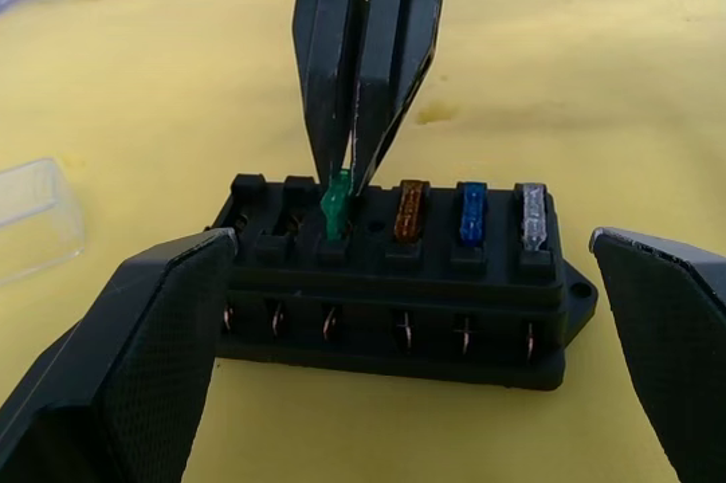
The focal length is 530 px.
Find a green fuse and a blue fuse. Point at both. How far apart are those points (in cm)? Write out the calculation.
Green fuse: pixel (334, 203), depth ≈ 12.8 cm
Blue fuse: pixel (473, 191), depth ≈ 13.5 cm
Offset in the image plane ≈ 3.5 cm
Depth offset = 13.5 − 12.8 = 0.7 cm
Distance = √(offset in the image plane² + depth offset²) = √(3.5² + 0.7²) = 3.6 cm
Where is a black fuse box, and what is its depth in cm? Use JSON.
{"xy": [439, 307], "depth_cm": 12.0}
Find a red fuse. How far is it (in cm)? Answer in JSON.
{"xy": [409, 213], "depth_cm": 13.1}
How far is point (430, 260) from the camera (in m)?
0.124
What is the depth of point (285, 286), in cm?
12.8
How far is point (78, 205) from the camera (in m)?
0.201
